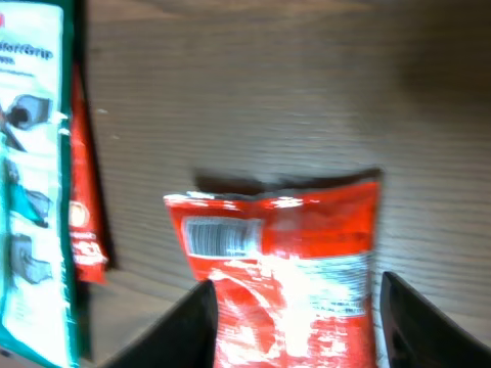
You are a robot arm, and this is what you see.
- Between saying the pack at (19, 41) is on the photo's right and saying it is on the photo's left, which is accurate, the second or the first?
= the second
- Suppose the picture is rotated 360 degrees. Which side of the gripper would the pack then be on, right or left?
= left
